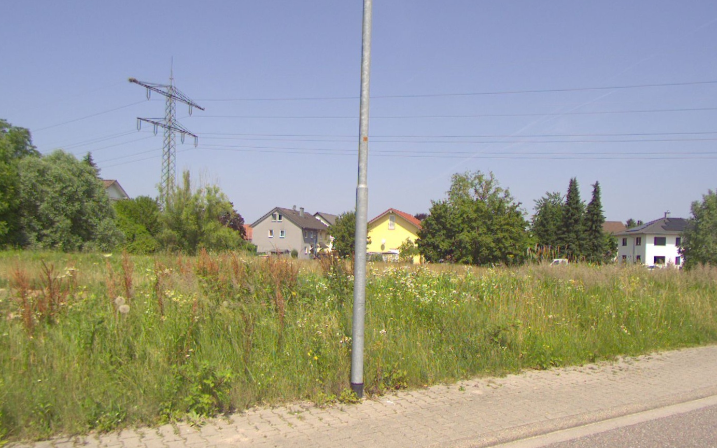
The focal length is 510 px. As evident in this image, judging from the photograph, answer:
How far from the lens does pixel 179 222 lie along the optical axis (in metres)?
58.7

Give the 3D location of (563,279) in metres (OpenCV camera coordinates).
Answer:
(3.65, 0.96, 9.39)

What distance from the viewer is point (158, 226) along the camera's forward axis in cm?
5812

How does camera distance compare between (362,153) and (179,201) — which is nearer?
(362,153)

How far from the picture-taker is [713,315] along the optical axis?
9.51m

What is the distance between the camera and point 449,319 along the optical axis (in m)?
6.70

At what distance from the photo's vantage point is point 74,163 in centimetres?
3990

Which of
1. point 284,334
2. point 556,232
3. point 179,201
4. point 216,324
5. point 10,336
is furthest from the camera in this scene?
point 556,232

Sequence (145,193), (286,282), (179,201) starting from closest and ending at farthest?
(286,282)
(179,201)
(145,193)

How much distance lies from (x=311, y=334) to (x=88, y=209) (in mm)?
40480

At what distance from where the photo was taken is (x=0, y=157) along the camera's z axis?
36.2 meters

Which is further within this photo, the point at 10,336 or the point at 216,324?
the point at 216,324

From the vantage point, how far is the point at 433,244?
65828mm

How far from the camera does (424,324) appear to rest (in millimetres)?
6696

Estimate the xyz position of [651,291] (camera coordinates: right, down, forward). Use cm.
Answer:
(502, 113, 913)

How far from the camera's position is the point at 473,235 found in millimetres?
63576

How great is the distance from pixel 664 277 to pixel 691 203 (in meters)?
49.8

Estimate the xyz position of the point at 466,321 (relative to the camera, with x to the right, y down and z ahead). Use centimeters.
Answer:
(137, 120, 657)

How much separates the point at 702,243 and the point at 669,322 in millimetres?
53402

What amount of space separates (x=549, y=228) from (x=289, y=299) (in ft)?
250

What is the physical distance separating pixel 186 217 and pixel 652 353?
2151 inches

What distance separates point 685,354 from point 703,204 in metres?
53.3

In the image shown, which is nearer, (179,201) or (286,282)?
(286,282)
